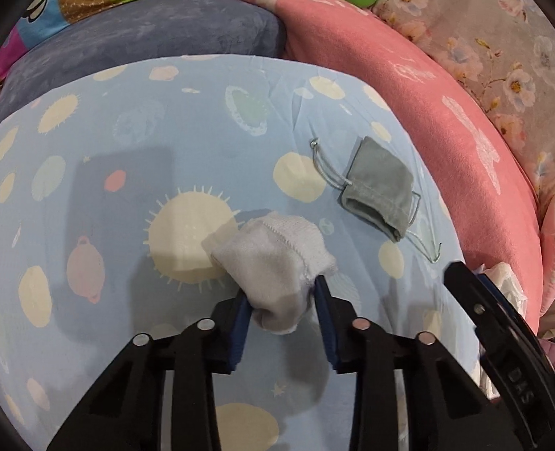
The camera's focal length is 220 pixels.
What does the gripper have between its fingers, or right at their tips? A crumpled whitish cloth item
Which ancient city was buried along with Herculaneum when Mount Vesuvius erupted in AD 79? Pompeii
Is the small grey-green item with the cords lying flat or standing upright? Lying flat
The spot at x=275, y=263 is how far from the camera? ~11 cm.
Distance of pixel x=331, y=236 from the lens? ~17 cm.
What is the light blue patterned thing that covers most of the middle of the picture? A cloth or sheet
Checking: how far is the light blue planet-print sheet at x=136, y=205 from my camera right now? ~13 cm.
